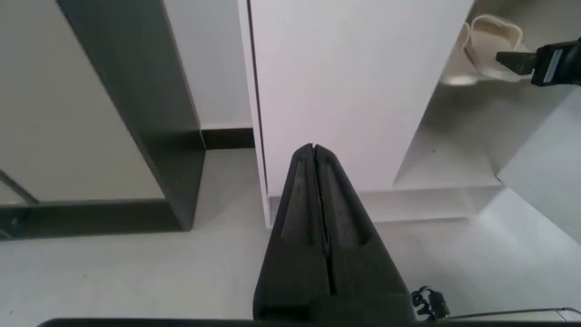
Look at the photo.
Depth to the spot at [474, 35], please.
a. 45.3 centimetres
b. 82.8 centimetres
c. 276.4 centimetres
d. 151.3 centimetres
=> a. 45.3 centimetres
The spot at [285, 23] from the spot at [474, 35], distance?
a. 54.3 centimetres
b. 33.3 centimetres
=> b. 33.3 centimetres
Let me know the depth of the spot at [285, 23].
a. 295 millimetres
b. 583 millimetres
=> a. 295 millimetres
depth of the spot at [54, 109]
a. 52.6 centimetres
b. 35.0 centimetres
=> b. 35.0 centimetres
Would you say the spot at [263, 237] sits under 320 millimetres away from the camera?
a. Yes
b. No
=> b. No
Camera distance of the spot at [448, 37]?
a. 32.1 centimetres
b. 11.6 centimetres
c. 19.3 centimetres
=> a. 32.1 centimetres
